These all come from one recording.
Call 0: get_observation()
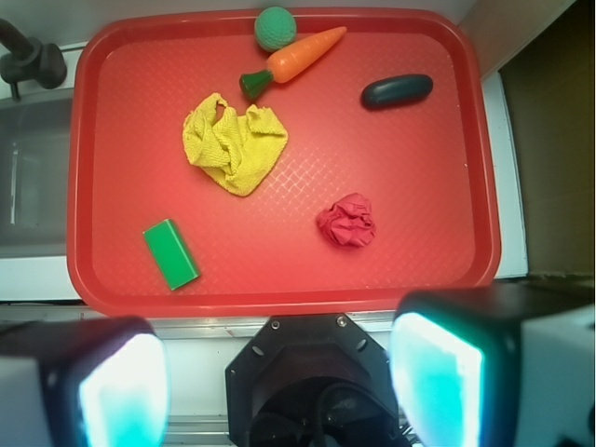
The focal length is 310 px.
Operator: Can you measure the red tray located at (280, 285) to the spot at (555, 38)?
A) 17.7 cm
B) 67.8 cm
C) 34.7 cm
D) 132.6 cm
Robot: C)
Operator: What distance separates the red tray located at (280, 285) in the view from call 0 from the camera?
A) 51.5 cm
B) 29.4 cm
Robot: B)
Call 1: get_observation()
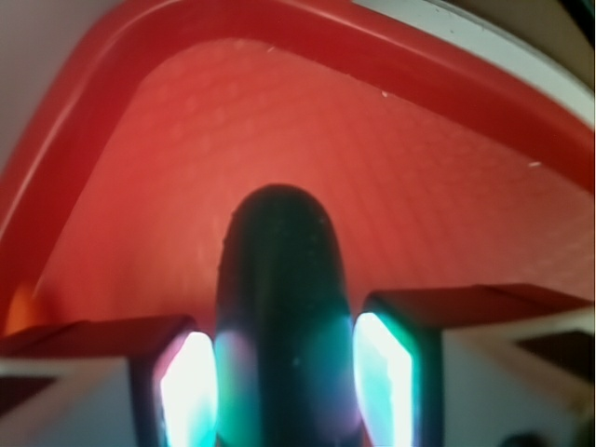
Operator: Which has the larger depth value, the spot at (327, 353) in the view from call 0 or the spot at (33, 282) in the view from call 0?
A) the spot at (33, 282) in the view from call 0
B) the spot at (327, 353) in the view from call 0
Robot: A)
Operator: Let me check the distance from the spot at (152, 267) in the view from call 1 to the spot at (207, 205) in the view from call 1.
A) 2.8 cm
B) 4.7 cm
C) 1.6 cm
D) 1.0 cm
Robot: A)
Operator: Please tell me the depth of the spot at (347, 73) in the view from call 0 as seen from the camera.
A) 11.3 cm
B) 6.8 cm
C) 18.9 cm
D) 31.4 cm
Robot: D)
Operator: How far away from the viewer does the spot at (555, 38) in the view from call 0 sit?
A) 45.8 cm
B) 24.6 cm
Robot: B)
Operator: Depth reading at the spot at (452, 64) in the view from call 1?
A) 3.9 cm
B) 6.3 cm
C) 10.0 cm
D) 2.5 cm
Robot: C)
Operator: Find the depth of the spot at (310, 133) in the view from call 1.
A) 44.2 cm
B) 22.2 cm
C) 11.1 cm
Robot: C)
